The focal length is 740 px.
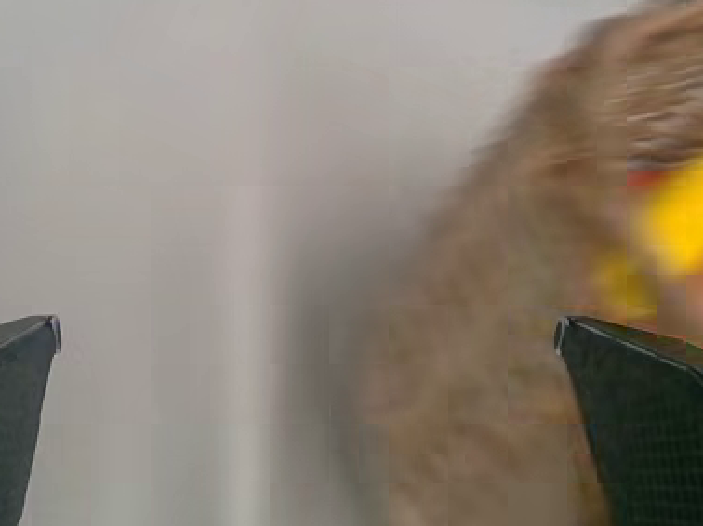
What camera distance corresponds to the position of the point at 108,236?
0.211m

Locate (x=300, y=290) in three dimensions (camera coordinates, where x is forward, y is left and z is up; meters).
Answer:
(0.224, 0.016, -0.008)

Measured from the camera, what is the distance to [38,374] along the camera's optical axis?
0.090m

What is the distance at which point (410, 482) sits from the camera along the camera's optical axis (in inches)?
7.76

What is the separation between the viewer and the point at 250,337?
8.21 inches

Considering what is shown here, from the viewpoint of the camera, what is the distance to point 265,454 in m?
0.190

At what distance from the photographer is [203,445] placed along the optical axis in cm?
18.6

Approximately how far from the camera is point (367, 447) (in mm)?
200

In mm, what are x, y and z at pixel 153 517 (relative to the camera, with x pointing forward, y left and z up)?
(171, 47, -61)

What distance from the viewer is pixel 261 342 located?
209 millimetres

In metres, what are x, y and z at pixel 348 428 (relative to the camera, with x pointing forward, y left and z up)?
(0.202, 0.001, -0.045)

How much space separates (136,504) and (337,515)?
0.051 m

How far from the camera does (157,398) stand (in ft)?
0.617
